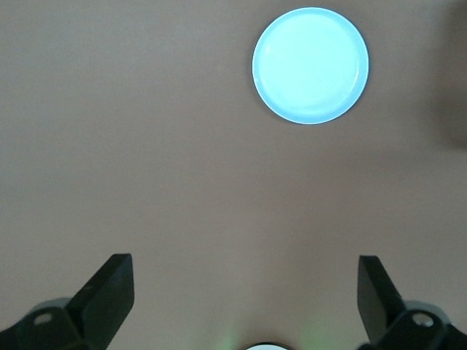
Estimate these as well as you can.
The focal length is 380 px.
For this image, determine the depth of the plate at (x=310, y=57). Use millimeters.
Approximately 615 mm.

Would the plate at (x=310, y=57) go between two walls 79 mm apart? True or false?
False.

